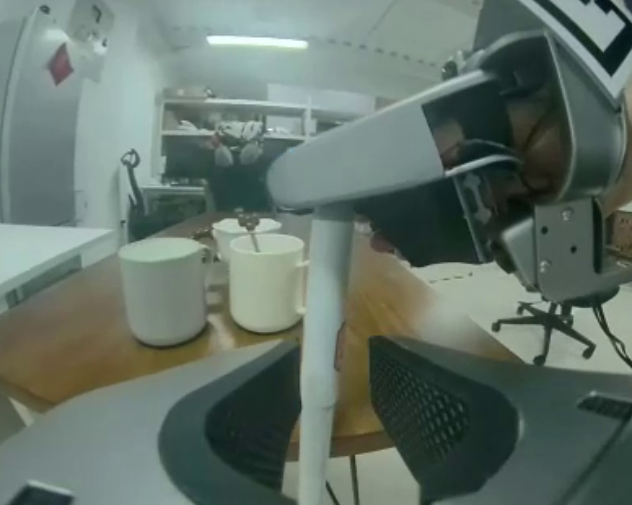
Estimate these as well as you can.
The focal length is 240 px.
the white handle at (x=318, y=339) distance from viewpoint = 0.132 m.
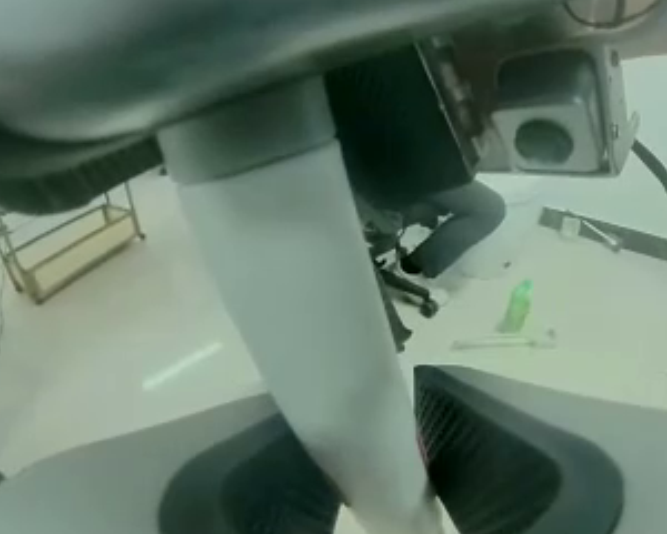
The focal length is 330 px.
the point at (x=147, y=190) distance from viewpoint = 2.462 m.
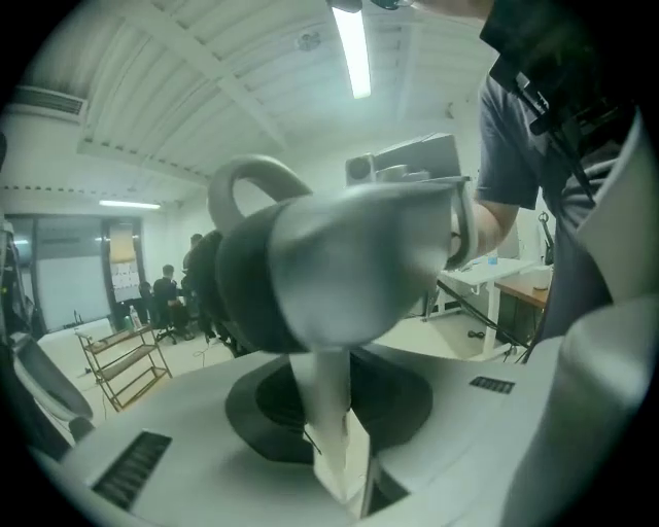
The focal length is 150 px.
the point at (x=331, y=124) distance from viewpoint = 1.889 m.
